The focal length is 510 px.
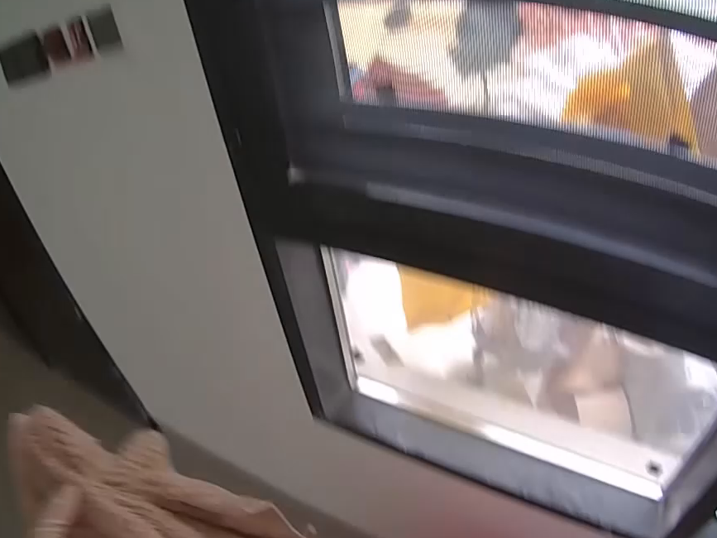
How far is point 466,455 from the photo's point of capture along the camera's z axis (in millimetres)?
791

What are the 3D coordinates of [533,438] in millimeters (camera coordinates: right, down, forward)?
(305, 280, 799)

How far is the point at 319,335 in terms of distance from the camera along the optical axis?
2.677 feet

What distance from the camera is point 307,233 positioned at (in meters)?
0.639

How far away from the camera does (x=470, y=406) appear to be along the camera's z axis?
0.874m

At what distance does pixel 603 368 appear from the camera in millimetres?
1090

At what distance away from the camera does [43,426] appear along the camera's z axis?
0.873 ft

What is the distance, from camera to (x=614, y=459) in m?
0.756

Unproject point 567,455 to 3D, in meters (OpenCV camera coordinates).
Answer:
(0.360, 0.302, 0.768)

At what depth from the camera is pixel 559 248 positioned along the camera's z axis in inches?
20.26

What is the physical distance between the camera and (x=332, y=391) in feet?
2.933
